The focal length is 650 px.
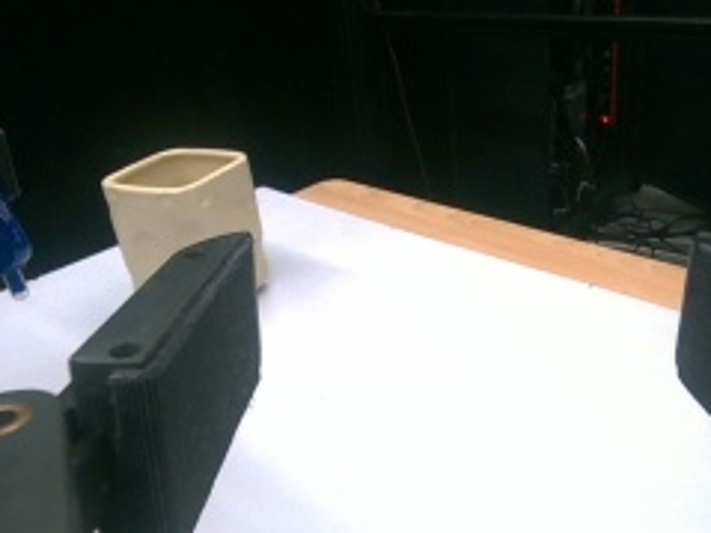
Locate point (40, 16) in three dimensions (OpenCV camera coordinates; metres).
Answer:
(-0.535, -0.427, 1.116)

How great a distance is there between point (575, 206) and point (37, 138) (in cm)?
146.0

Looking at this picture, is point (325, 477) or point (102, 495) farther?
point (325, 477)

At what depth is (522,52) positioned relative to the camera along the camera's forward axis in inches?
60.60

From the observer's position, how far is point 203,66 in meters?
1.358

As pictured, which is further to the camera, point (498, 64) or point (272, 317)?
point (498, 64)

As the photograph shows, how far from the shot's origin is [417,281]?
0.515 metres

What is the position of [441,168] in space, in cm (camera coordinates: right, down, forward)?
(22.1, -24.9, 161.7)

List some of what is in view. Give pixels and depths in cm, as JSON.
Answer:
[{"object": "cup", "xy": [182, 221], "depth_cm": 44.0}]

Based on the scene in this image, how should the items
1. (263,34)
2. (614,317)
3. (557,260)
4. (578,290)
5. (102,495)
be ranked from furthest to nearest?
(263,34), (557,260), (578,290), (614,317), (102,495)

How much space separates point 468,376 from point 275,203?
0.374 meters

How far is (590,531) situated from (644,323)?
18.1 cm

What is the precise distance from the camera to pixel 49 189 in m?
1.209

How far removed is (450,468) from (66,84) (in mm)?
1104

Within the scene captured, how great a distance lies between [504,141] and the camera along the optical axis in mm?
1637

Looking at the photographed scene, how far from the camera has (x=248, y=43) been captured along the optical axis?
141.4 cm

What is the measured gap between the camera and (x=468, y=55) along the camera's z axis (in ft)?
4.899

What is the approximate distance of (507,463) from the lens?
13.08 inches
